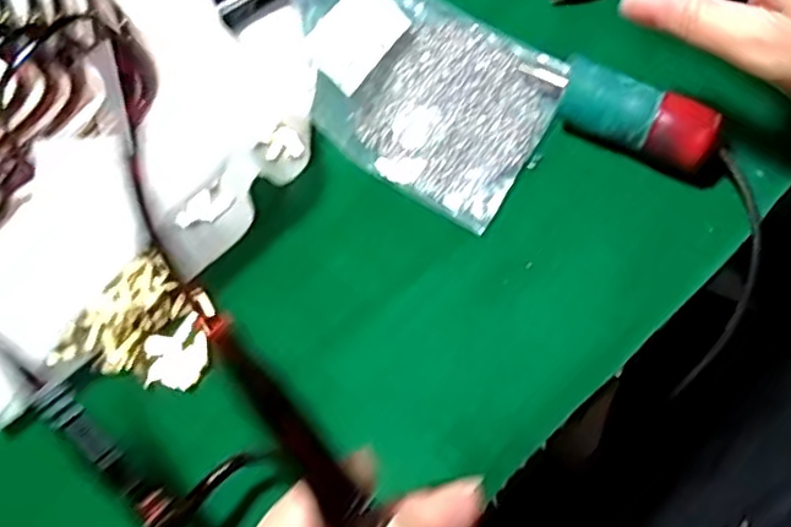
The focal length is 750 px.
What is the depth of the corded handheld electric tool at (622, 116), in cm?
33.1
